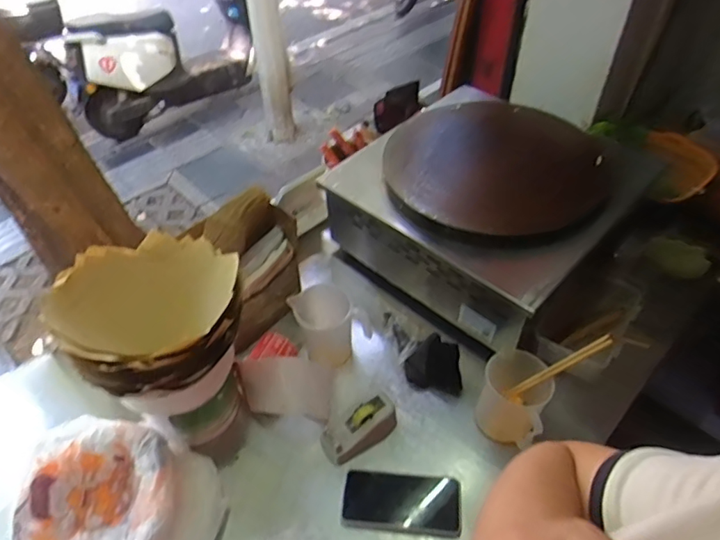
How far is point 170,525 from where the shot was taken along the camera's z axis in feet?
2.102

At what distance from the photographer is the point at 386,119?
1.334 meters

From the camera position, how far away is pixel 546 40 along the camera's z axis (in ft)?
4.514

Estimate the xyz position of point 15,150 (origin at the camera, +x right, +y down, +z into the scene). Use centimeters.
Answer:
(-117.4, -40.7, 175.0)

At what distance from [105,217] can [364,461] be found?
1835mm

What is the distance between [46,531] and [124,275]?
330 mm

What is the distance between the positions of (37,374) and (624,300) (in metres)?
1.106

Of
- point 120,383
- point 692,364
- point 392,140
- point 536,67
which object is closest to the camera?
point 120,383

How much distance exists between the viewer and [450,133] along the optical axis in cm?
107.5

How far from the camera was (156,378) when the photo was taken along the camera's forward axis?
0.631 meters

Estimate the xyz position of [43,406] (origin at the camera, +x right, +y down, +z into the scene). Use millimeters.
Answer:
(-567, 244, 920)

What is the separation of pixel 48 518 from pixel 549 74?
58.56 inches

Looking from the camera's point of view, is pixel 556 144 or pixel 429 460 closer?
pixel 429 460

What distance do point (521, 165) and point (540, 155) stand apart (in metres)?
0.044

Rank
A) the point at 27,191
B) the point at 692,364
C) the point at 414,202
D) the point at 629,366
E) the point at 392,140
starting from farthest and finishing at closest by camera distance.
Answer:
the point at 27,191
the point at 692,364
the point at 629,366
the point at 392,140
the point at 414,202

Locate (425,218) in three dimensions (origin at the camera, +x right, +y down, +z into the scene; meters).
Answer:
(0.112, -0.087, 0.879)

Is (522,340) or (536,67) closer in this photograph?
(522,340)

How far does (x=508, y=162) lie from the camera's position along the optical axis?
1080 mm

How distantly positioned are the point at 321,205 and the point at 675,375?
4.229 feet

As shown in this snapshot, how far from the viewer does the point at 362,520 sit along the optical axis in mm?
735

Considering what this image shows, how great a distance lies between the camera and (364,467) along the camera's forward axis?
2.553 ft

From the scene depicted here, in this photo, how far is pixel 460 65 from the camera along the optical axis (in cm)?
136.5

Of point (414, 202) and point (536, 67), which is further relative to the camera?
point (536, 67)
